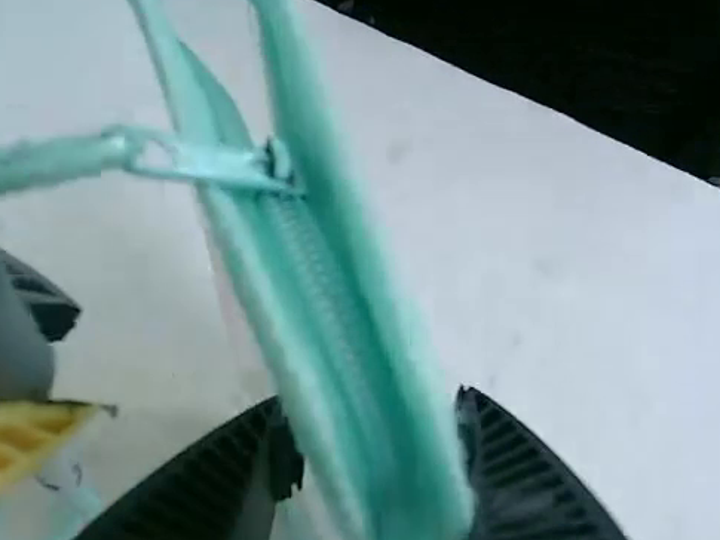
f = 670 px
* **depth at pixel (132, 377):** 296 mm
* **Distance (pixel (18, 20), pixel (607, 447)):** 428 mm
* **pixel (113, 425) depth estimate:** 281 mm
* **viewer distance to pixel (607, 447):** 320 mm
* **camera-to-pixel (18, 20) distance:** 429 mm
